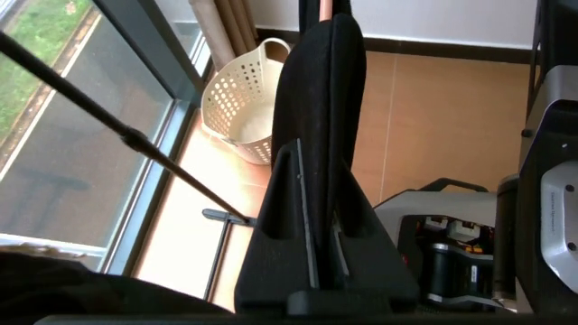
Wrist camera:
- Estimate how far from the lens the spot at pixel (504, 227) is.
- 0.417 m
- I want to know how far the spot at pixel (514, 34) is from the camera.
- 1.340 m
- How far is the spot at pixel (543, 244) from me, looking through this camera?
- 0.307 m
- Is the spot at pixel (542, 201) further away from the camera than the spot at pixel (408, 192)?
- no
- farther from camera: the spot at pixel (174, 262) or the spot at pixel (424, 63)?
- the spot at pixel (424, 63)
